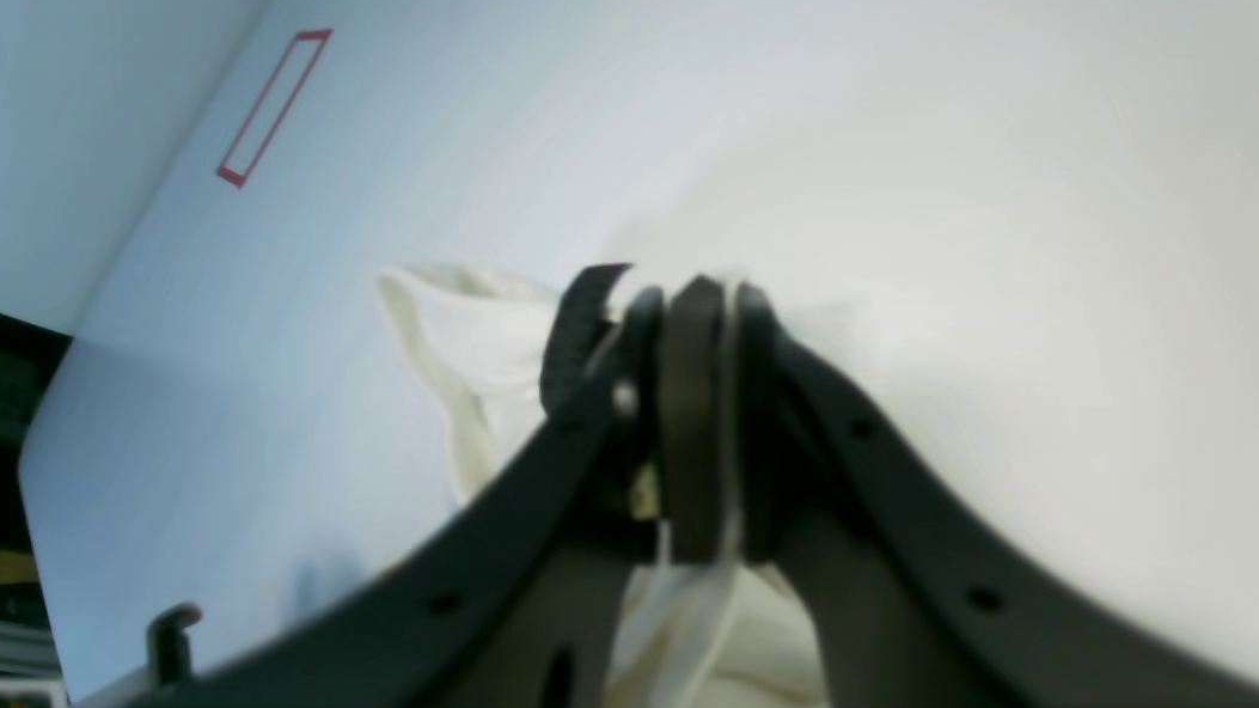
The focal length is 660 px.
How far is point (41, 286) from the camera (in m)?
0.70
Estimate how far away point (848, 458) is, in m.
0.08
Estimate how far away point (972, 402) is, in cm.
19.7
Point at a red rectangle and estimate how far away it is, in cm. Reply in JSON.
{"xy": [236, 168], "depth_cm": 61.8}
